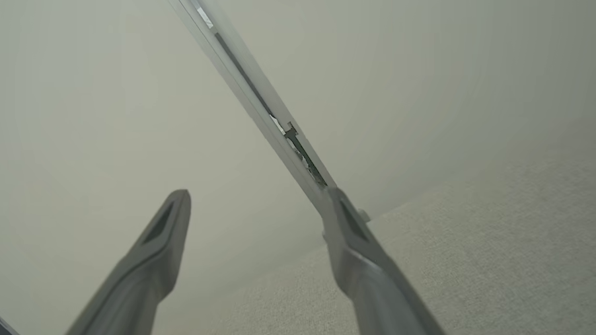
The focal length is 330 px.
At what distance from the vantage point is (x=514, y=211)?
34.3cm

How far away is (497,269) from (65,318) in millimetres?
1019

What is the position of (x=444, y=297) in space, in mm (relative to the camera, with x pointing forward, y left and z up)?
(293, -123, -111)

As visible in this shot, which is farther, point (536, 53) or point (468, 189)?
point (536, 53)

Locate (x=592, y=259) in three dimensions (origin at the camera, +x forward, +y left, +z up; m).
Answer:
(0.260, -0.215, -0.067)

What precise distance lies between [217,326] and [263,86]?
0.455 metres

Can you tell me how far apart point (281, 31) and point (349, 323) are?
0.530 meters

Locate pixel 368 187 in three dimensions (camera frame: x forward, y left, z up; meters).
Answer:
(0.758, -0.154, -0.047)

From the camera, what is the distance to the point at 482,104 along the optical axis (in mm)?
700

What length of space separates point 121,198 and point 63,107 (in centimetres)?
24.0

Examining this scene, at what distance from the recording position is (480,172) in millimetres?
438

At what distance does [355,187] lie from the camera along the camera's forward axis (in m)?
0.755

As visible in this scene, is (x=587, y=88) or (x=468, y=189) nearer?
(x=468, y=189)

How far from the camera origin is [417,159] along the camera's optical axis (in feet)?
2.420

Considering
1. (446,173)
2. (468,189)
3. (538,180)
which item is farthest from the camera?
(446,173)

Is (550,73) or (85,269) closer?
(550,73)

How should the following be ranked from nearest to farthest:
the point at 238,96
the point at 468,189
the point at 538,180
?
the point at 538,180, the point at 468,189, the point at 238,96

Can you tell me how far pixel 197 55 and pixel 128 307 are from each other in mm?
653

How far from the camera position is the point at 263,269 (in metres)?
0.796

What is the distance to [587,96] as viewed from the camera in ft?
2.306

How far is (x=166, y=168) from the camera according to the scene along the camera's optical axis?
0.705 m

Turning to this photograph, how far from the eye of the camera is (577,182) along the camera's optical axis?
0.335 meters

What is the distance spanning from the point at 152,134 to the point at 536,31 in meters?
0.782
